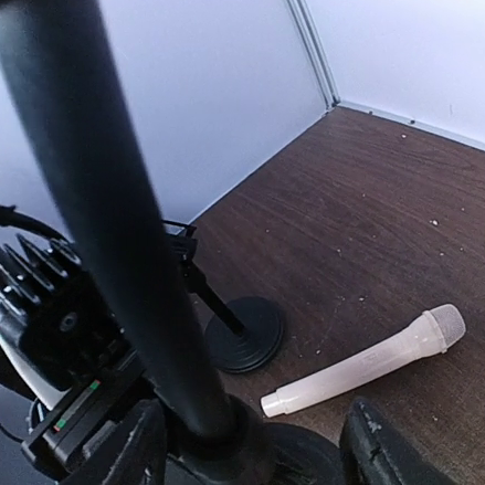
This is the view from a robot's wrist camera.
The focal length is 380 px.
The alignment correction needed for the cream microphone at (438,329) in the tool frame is 19 cm right and 15 cm down.
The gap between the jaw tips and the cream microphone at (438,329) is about 31 cm.
